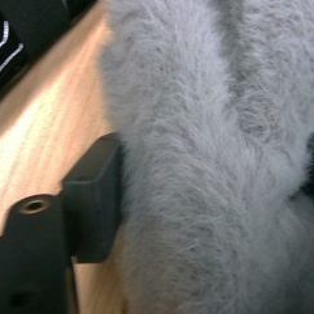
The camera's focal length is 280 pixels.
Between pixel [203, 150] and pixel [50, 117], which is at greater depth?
Pixel [50, 117]
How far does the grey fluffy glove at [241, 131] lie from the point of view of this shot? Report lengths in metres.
0.08 m
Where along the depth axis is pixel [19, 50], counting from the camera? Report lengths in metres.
0.10 m
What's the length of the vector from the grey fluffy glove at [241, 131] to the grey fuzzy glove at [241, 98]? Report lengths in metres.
0.01 m
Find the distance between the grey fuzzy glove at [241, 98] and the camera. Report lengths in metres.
0.08 m
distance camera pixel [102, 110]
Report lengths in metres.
0.11 m
